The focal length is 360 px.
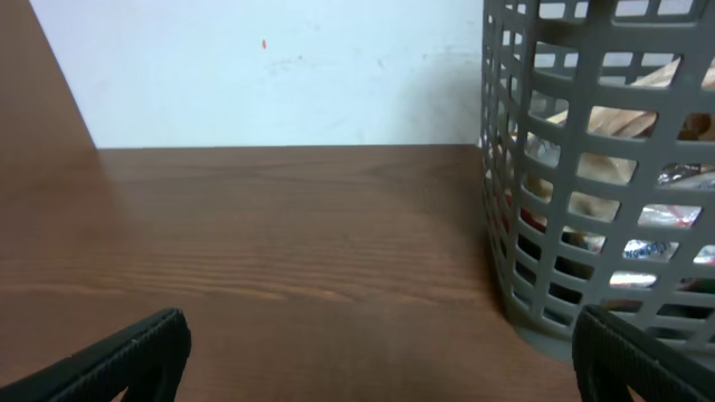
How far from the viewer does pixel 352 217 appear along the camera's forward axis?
0.44m

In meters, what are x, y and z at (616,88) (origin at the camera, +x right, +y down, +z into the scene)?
(0.104, -0.046, 0.146)

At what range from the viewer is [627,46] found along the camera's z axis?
0.450 ft

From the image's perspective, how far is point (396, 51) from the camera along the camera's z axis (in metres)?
0.55

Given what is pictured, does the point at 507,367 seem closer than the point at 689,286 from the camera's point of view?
No

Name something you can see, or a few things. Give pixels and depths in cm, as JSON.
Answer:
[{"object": "white wall", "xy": [279, 67], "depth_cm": 57.1}]

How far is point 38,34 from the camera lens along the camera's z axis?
0.57 m

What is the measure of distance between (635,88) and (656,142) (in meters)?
0.03

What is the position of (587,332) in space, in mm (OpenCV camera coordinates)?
(54, 31, 85)

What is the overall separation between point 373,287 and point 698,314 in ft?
0.74

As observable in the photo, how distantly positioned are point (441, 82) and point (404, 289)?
0.36 metres

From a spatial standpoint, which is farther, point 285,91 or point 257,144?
point 257,144

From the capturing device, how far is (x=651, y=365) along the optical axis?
0.07m

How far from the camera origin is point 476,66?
1.788 ft

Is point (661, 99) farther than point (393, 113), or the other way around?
point (393, 113)

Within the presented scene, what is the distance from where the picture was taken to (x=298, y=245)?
1.304 ft

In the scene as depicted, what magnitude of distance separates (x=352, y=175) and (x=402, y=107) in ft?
0.50

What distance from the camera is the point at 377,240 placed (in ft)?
1.31
